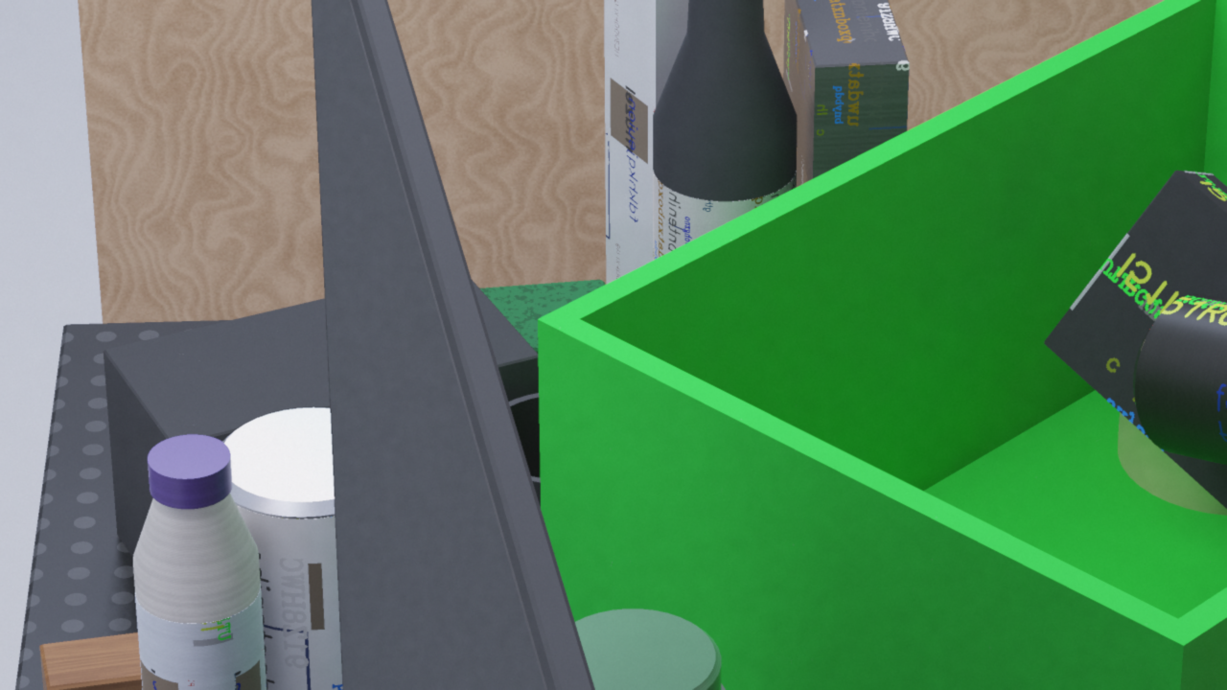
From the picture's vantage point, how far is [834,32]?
1772mm

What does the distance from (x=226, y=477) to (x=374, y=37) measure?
433mm

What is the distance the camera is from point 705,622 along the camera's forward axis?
5.190 ft

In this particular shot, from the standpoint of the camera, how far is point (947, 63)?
7.176ft

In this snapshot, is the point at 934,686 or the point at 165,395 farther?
the point at 165,395

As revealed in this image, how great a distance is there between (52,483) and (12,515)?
1443mm

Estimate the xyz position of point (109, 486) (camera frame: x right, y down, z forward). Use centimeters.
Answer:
(-21.0, 5.9, 180.5)

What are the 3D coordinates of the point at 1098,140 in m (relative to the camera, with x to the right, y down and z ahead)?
(0.201, -0.085, 1.791)

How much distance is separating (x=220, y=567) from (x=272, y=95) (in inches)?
25.67

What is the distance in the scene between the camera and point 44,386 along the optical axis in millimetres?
3390

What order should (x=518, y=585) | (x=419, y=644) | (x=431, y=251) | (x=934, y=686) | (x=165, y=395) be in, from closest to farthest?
(x=518, y=585)
(x=431, y=251)
(x=419, y=644)
(x=934, y=686)
(x=165, y=395)

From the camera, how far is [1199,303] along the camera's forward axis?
1.656m

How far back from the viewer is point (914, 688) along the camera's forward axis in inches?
59.46

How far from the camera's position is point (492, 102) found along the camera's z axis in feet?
7.177

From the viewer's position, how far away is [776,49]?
2.179 meters

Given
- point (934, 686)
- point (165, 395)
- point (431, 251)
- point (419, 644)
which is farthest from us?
point (165, 395)

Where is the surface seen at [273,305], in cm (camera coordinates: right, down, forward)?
(-17.6, -2.1, 224.3)

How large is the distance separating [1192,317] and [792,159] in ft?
0.698

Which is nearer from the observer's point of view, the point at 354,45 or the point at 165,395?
the point at 354,45

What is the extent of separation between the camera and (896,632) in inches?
59.27

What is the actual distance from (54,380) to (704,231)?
1.684 meters

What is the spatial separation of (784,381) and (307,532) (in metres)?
0.213
